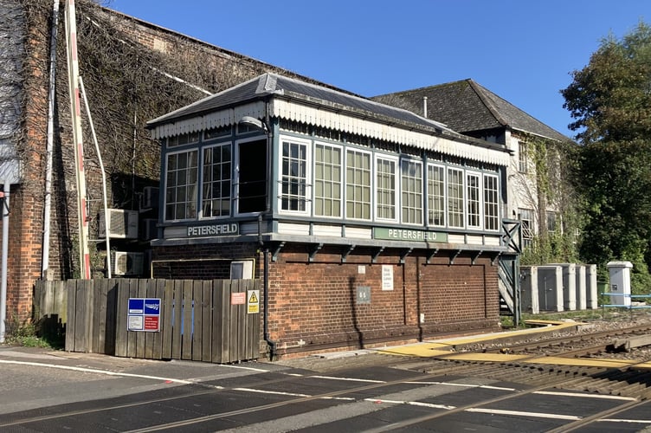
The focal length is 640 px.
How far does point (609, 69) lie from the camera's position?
35250 millimetres

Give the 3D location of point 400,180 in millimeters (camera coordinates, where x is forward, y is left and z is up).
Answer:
(17203, -2009, 964)

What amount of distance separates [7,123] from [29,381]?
329 inches

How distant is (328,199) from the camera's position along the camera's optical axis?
49.8ft

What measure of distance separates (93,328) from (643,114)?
97.8ft

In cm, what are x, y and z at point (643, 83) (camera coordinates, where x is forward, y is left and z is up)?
(3709, -1840, 769)

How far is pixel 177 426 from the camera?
7.44 metres

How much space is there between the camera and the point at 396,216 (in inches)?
667

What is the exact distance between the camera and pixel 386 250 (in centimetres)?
1673

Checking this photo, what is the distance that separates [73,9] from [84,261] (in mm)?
6362

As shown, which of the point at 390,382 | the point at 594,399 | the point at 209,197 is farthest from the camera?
the point at 209,197

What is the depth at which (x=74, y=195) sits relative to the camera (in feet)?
56.1

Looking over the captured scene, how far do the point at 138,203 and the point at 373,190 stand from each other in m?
7.22

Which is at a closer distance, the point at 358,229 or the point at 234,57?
the point at 358,229

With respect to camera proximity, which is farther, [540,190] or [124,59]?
[540,190]

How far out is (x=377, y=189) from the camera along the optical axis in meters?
16.5

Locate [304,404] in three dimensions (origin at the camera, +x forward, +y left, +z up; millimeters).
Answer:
(8750, 289, -2569)

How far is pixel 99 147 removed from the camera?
709 inches

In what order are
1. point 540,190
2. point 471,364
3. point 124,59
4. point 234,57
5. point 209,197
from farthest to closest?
point 540,190 → point 234,57 → point 124,59 → point 209,197 → point 471,364

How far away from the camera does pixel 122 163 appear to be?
18.8 meters

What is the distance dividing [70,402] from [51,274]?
817 cm

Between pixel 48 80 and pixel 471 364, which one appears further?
pixel 48 80

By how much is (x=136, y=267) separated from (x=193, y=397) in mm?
8928
